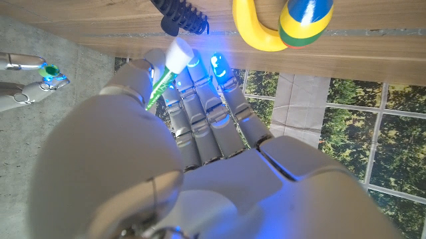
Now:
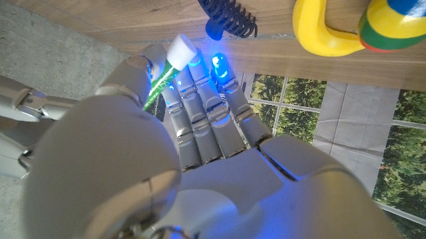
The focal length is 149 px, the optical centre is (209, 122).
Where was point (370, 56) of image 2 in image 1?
[301, 50]
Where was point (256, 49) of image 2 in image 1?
[215, 44]
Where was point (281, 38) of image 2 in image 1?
[233, 34]
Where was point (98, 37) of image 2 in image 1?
[48, 29]
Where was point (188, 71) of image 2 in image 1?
moved
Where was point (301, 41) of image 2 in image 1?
[244, 38]
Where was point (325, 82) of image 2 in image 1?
[278, 73]
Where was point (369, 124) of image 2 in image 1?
[311, 107]
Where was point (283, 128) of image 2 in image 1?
hidden
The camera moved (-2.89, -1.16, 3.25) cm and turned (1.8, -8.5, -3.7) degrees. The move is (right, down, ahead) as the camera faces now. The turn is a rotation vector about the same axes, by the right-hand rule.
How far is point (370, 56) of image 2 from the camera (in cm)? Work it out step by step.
Same point in image 1: (301, 50)
Lens distortion: small, but non-square pixels can throw off triangulation
Depth ≈ 27.4 cm
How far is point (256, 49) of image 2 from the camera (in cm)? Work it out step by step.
Same point in image 1: (215, 44)
Lens distortion: small, but non-square pixels can throw off triangulation
Depth ≈ 37.3 cm
